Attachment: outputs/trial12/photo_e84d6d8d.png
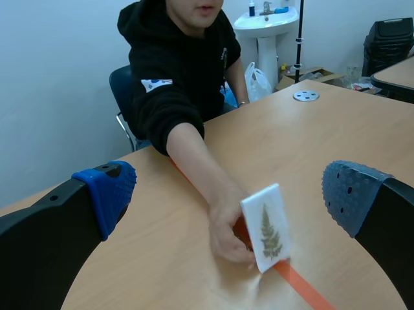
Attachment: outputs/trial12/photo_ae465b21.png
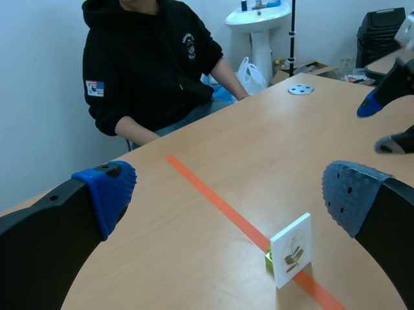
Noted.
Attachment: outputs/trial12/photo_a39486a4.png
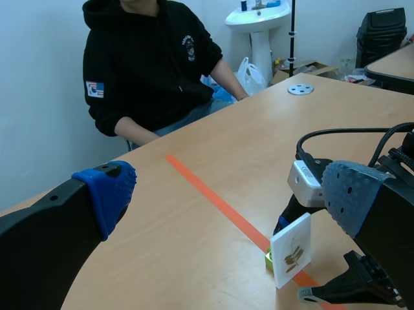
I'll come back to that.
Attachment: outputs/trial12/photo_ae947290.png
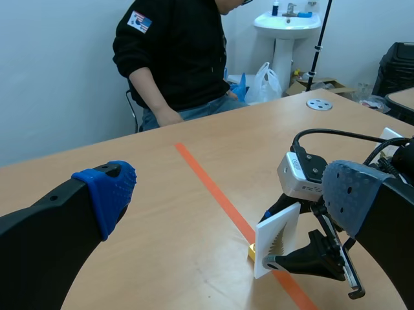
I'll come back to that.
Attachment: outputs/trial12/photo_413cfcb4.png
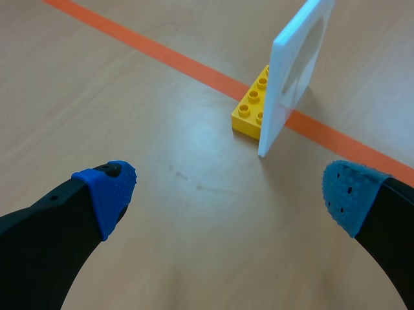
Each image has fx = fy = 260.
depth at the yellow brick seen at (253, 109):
20.2 centimetres
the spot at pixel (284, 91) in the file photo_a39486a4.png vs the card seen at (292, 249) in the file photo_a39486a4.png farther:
the spot at pixel (284, 91) in the file photo_a39486a4.png
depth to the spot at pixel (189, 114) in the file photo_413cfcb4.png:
22.4 centimetres
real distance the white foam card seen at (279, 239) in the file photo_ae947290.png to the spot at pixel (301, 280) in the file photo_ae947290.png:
8.4 centimetres
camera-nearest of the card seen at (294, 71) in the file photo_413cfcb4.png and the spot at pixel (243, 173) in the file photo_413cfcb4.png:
the card seen at (294, 71) in the file photo_413cfcb4.png
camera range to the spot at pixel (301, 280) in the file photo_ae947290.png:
33.5 centimetres
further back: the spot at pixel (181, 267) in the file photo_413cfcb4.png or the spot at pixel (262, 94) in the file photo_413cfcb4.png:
the spot at pixel (262, 94) in the file photo_413cfcb4.png
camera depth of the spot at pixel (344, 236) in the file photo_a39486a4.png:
36.1 centimetres
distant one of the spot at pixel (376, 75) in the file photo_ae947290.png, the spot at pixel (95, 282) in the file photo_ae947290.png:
the spot at pixel (376, 75) in the file photo_ae947290.png
